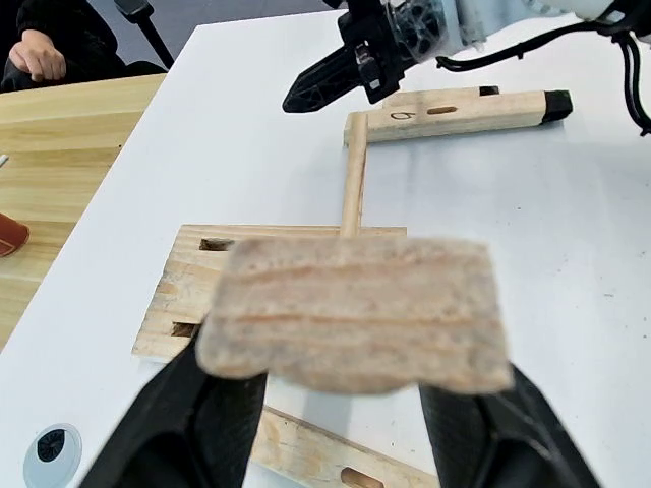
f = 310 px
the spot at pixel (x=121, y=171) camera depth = 16 inches.
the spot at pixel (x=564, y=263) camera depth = 10 inches.
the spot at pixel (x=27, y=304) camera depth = 14 inches.
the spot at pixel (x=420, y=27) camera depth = 9 inches.
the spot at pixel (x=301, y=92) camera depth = 11 inches.
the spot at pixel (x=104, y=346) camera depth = 12 inches.
